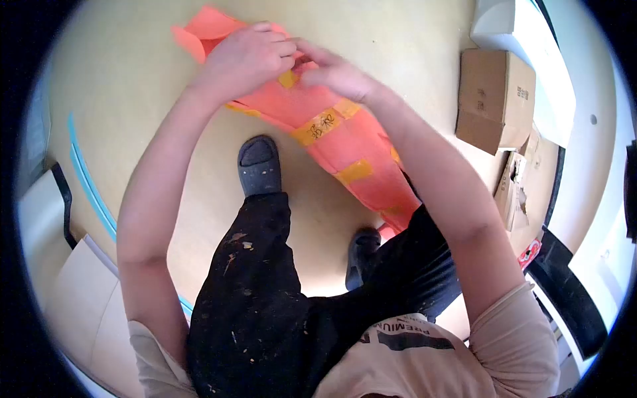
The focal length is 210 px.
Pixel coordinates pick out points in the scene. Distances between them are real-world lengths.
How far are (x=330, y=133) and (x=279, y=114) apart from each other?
107 millimetres

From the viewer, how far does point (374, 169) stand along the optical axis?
1.458 ft

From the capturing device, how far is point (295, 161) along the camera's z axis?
0.563 meters

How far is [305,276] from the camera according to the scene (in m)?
0.723

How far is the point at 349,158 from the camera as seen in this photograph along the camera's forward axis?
425mm

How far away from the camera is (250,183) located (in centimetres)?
47.0

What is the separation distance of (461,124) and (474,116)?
58mm

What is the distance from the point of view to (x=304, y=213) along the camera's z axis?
0.627 meters

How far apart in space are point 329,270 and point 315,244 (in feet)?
0.464

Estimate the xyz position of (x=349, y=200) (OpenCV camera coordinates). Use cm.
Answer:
(6.2, 2.5, 65.4)

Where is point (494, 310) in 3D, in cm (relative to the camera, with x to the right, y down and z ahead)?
(16.8, 12.1, 12.9)

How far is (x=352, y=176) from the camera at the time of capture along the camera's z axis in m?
0.452

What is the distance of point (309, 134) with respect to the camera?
0.392 metres

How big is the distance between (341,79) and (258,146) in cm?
29.6

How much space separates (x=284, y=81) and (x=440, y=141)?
10.52 inches

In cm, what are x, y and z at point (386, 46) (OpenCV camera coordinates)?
(14.5, -37.4, 41.1)

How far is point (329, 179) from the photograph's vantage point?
61.4 centimetres
